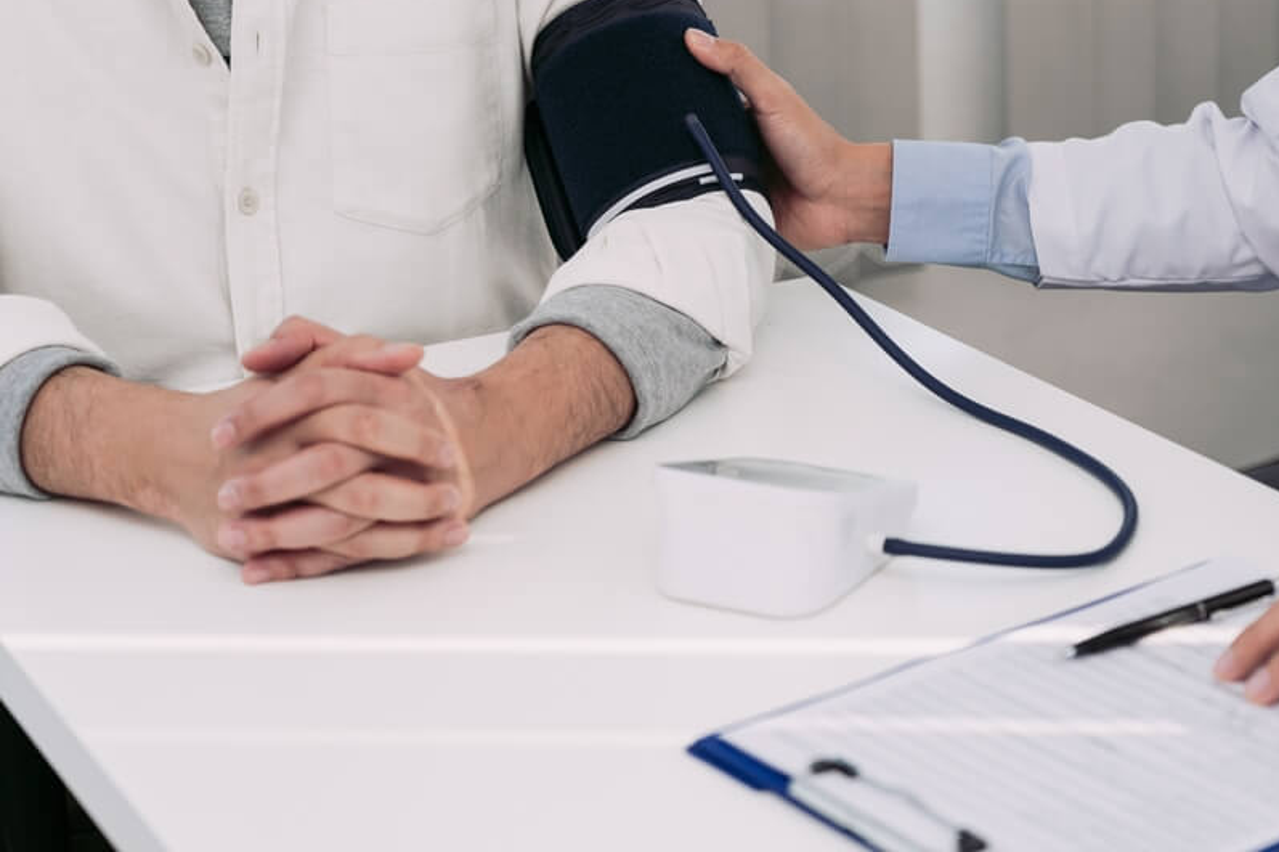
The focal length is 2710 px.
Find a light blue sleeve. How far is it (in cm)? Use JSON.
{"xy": [963, 206], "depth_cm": 162.2}
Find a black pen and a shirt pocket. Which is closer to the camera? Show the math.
Black pen: at (1172, 618), depth ≈ 119.8 cm
Shirt pocket: at (414, 108), depth ≈ 161.6 cm
Depths: 119.8 < 161.6
Closer: black pen
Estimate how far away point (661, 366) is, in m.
1.41
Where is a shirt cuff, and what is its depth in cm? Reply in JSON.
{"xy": [637, 345], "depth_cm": 141.5}
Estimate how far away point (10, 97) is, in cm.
154.5
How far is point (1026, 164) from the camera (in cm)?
162.2
